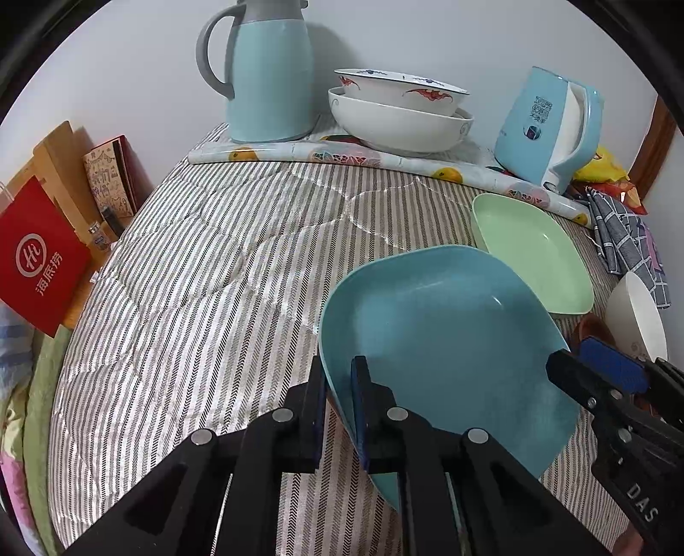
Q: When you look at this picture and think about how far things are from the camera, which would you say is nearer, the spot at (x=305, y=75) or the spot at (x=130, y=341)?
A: The spot at (x=130, y=341).
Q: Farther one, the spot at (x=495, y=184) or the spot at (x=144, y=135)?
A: The spot at (x=144, y=135).
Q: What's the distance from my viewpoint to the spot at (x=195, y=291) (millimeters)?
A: 184 mm.
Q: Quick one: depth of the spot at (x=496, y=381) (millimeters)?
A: 133 mm.
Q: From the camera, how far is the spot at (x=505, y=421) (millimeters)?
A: 119 mm.
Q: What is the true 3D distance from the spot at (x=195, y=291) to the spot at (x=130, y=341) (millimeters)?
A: 71 mm.
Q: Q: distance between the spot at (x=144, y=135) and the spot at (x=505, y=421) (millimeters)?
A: 737 mm.
